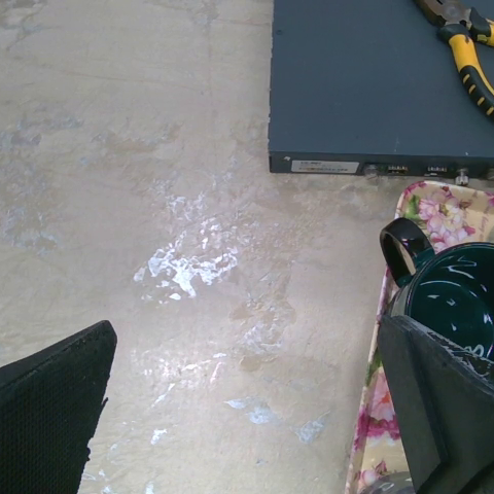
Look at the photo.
Is the right half of the image free of the teal cup?
Answer: No.
As seen from the camera, a string stretched from the teal cup to the gripper would run in which direction, right or left?
Answer: Left.
